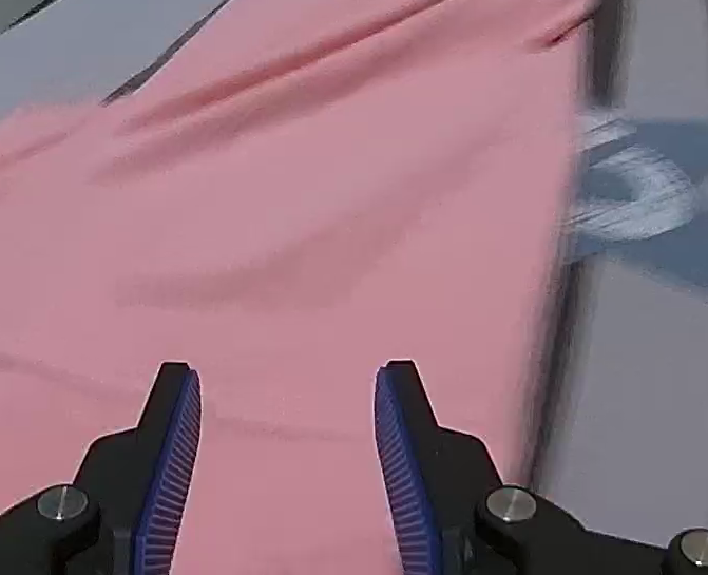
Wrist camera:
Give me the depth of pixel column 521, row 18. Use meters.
about 0.359 m

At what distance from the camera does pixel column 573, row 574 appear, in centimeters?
about 6.9 cm

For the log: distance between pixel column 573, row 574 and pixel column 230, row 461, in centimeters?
about 16.6 cm

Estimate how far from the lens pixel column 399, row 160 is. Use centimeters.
about 30.1 cm

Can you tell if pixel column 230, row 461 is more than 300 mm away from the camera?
no

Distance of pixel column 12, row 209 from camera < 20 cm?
no

